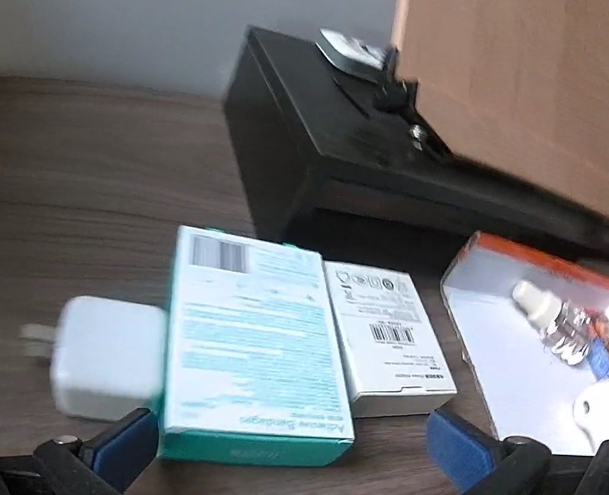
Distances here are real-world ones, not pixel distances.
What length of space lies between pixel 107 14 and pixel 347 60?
0.636 ft

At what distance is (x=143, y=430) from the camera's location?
11.2 centimetres

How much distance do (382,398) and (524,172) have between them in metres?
0.187

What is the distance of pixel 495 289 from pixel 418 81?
158mm

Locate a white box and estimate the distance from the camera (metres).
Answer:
(387,336), 0.202 metres

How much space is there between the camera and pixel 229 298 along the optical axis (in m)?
0.176

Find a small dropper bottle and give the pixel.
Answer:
(551, 318)

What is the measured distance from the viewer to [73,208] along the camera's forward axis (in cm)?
21.9

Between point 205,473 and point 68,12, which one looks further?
point 68,12

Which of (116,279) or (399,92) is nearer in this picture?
(116,279)

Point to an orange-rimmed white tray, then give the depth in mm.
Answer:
[494,334], 275 mm

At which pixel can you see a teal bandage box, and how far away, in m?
(250, 345), 0.163 m

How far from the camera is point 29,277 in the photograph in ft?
0.585

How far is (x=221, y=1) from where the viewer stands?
32.2 centimetres

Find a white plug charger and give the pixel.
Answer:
(104, 360)

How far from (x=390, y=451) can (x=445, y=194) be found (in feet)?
0.447

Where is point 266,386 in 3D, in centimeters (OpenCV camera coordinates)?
(-1.3, 4.9, 15.3)

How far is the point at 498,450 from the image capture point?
0.304ft

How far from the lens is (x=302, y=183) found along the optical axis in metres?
0.206

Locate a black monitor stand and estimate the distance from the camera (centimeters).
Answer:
(327,140), 20.7 centimeters

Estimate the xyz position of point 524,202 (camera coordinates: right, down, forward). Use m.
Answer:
(0.143, -0.033, 0.269)

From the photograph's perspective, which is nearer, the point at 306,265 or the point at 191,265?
the point at 191,265

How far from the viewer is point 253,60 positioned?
0.292 metres
